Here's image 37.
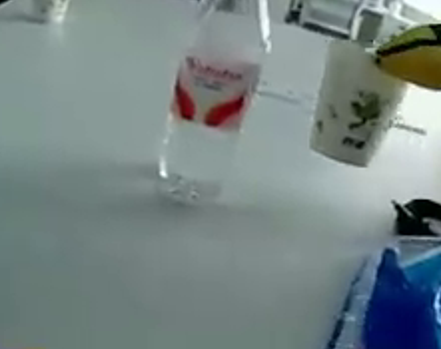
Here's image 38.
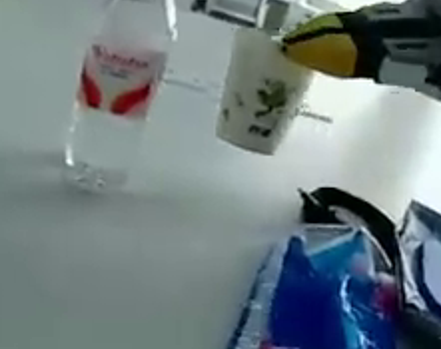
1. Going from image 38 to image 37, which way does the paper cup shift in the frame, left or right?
right
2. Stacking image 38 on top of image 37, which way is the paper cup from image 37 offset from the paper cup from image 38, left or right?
right
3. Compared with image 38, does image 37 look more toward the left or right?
left
